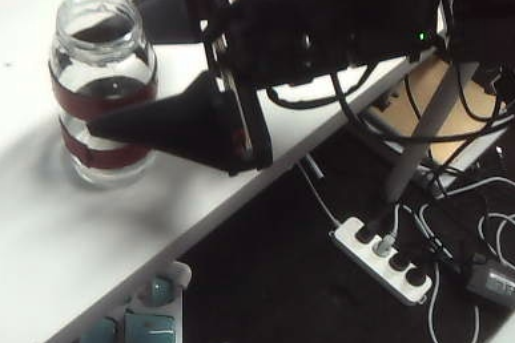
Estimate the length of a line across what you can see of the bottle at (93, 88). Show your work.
Real size ~ 5.9 cm
Edges: (53, 88), (156, 88)
Size in the image = 156 - 53 = 103 px
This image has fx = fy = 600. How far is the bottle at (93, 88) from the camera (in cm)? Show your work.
Depth = focal length * real size / size in the image = 600 * 5.9 / 103 = 34.4 cm
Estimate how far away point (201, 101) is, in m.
0.315
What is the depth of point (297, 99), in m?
0.485
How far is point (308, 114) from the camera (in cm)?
47.9
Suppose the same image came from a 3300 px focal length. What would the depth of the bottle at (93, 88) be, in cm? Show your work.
Depth = focal length * real size / size in the image = 3300 * 5.9 / 103 = 189.0 cm
